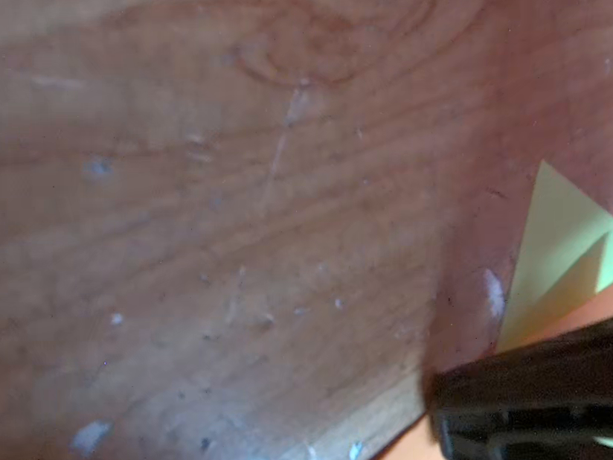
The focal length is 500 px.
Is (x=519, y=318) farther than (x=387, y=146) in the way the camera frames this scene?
Yes

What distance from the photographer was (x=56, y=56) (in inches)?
2.74

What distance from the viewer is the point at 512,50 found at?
118mm

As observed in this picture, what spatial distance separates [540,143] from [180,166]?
0.090m

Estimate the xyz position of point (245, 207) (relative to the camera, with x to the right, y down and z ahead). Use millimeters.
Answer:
(-9, -3, 82)

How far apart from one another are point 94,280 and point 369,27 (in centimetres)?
6.3

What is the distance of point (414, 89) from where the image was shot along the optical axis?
0.102 metres

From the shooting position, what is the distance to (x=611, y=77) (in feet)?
0.460

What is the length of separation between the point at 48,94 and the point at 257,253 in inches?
1.35

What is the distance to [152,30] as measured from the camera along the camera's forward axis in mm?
76

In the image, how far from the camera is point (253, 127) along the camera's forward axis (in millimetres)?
83

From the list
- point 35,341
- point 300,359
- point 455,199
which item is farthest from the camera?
point 455,199

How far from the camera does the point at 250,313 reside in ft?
0.269

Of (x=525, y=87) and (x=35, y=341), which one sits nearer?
(x=35, y=341)

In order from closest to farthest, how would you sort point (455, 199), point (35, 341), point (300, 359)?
point (35, 341) → point (300, 359) → point (455, 199)

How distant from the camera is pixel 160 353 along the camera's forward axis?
7.4 centimetres

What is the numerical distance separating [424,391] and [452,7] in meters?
0.075

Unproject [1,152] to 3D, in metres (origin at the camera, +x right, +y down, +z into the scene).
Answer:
(-0.037, -0.008, 0.066)

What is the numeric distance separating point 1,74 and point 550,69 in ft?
0.379

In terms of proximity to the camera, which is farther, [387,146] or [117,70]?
[387,146]

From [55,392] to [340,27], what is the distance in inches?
2.79

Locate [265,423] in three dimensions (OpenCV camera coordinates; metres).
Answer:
(-0.007, 0.031, 0.083)

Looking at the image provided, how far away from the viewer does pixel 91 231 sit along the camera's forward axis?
2.78 inches
